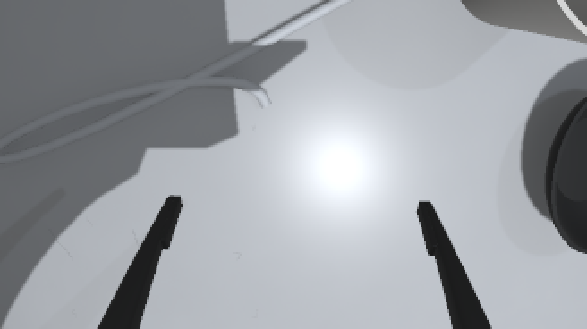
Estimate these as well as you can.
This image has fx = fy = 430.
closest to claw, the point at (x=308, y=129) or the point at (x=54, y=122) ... the point at (x=308, y=129)
